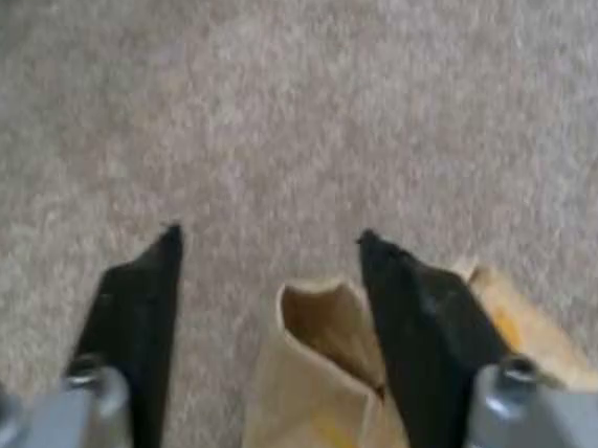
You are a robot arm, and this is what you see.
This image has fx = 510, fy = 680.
Please give distance of pixel (x=439, y=12) from pixel (x=445, y=45). (in m) My estimate is 0.023 meters.
Can you tell me whether pixel (x=226, y=447) or pixel (x=445, y=45) is closer to the camera? Pixel (x=226, y=447) is the nearer one.
the depth at pixel (x=439, y=12)? (in m) The depth is 0.327 meters.
How much further away from here is pixel (x=484, y=54) than pixel (x=443, y=208)? (in m) Pixel (x=484, y=54) is farther by 0.052 meters.
is pixel (x=378, y=50) more distant from the lens than pixel (x=226, y=258) Yes.
